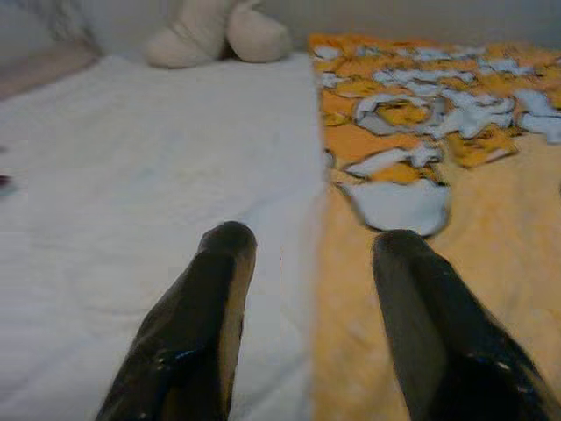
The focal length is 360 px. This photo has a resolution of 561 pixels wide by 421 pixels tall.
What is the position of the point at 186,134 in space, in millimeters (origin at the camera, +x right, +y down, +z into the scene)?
(-176, -137, 640)

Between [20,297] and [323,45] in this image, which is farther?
[323,45]

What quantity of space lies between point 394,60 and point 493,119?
0.50 metres

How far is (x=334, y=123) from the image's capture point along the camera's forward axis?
2.057ft

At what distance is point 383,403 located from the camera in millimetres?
262

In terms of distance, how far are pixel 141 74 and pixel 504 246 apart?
3.291 ft

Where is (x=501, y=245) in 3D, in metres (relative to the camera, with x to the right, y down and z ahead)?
(0.203, 0.031, 0.332)

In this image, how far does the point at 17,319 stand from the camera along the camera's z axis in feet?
1.04

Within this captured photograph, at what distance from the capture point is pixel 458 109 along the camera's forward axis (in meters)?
0.63

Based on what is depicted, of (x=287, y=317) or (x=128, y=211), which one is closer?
(x=287, y=317)

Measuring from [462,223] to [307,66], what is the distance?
800 mm

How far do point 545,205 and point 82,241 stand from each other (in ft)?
1.65

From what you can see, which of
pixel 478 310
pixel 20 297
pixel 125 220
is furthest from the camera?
pixel 125 220

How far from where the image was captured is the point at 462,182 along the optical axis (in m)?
0.42

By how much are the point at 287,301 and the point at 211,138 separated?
0.39 meters

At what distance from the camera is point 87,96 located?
0.87 m

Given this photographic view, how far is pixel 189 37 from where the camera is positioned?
107.7 centimetres

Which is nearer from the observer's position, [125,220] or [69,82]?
[125,220]

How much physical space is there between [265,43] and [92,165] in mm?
705

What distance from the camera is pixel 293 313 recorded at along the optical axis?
31.4 cm

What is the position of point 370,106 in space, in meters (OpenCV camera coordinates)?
(0.164, -0.199, 0.679)

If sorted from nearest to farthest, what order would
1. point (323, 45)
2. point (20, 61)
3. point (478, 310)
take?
point (478, 310) → point (20, 61) → point (323, 45)

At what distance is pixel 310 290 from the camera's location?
33.0cm
